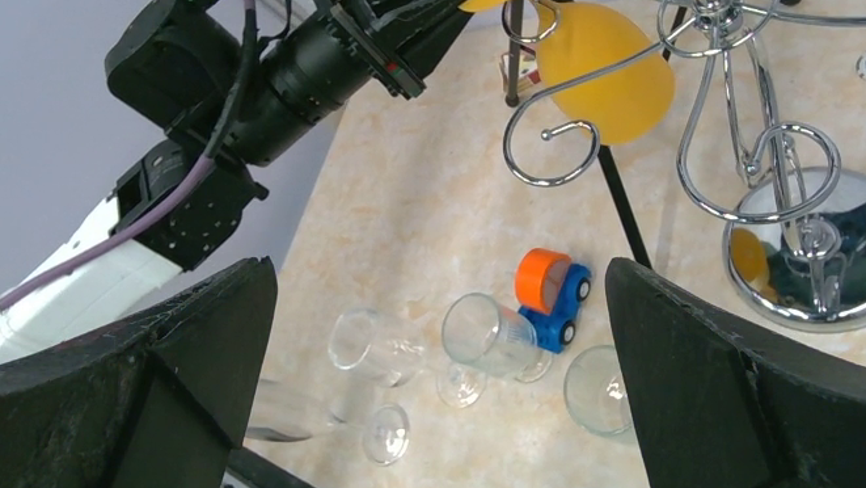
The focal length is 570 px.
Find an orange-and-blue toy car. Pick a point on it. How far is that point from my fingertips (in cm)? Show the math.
Where the fingertips would meet: pixel (435, 267), depth ≈ 14.9 cm
Orange-and-blue toy car: pixel (553, 280), depth ≈ 56.6 cm
Forward = object depth - fingertip depth = 56.6 - 14.9 = 41.7 cm
Right of the fingertips ≈ 10.6 cm
Down from the fingertips ≈ 7.0 cm
Straight-line distance = √(forward² + right² + down²) = √(41.7² + 10.6² + 7.0²) = 43.6 cm
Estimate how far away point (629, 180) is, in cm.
63.3
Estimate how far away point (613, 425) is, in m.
0.420
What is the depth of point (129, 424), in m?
0.080
